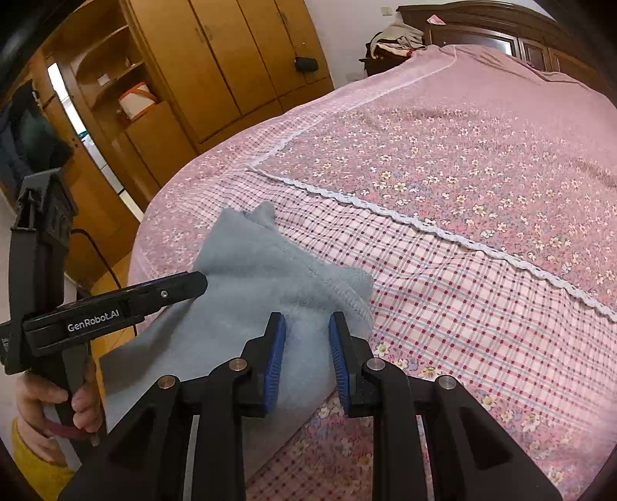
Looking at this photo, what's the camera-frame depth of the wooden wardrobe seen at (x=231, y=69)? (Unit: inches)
Estimated at 47.0 in.
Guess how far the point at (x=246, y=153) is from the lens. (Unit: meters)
The camera is 0.294 m from the point at (x=246, y=153).
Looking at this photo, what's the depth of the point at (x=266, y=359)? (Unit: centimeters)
Around 8.4 cm.
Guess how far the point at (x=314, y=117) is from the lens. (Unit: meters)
Close to 0.318 m.
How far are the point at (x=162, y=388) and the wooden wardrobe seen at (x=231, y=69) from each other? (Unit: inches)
Around 71.8 in, point to point.
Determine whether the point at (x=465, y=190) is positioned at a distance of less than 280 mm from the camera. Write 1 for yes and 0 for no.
1
